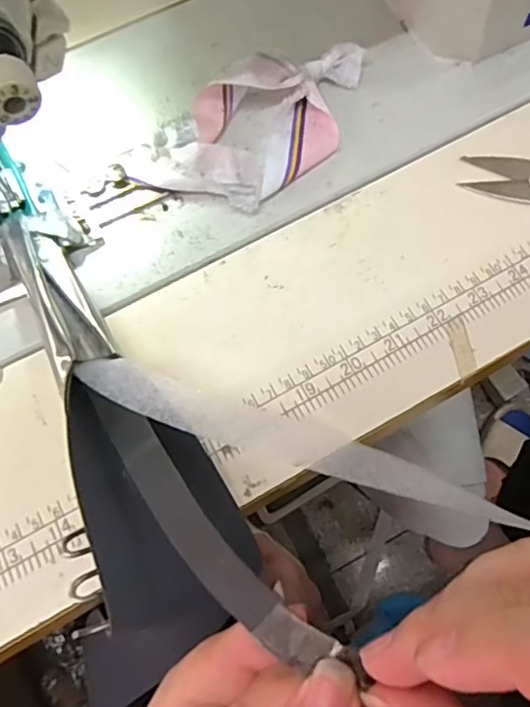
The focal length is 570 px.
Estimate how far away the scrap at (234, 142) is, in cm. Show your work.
Opposite edges: (157, 190), (358, 44)
True size ≈ 14.0 cm
Apparent size = sqrt((358 - 157)^2 + (190 - 44)^2) = 248 px
Depth = focal length * true size / apparent size = 570 * 14.0 / 248 = 32.2 cm
